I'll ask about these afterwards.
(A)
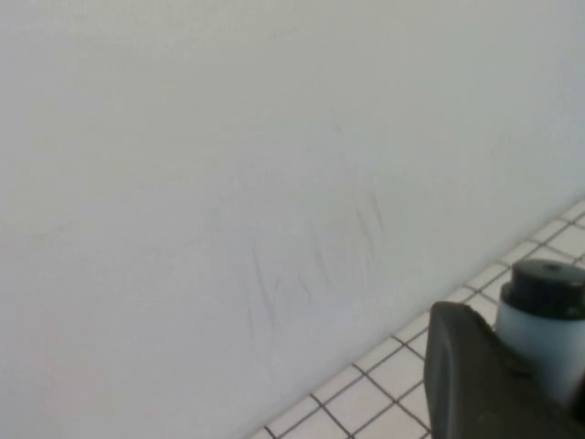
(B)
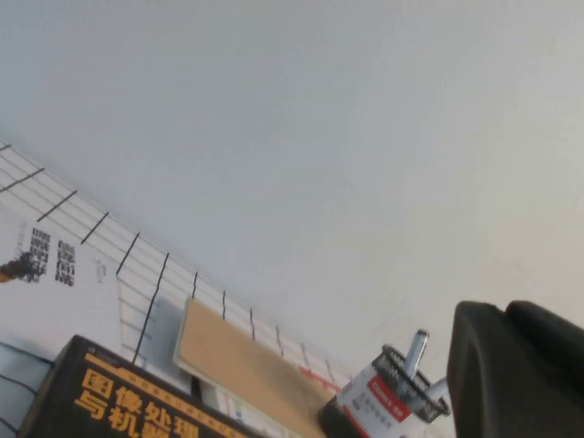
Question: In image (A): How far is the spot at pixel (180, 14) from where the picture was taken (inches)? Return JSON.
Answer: {"value_in": 11.7}

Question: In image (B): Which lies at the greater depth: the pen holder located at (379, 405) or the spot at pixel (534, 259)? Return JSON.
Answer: {"value": "spot at pixel (534, 259)"}

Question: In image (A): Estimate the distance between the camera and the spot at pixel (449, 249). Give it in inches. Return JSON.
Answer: {"value_in": 20.6}

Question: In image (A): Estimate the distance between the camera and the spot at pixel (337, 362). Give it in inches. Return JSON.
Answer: {"value_in": 19.4}

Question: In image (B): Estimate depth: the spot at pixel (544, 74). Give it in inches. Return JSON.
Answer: {"value_in": 27.7}

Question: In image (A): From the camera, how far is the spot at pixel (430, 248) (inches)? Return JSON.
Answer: {"value_in": 19.9}

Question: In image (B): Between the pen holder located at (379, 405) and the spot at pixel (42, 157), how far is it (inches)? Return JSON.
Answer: {"value_in": 19.8}

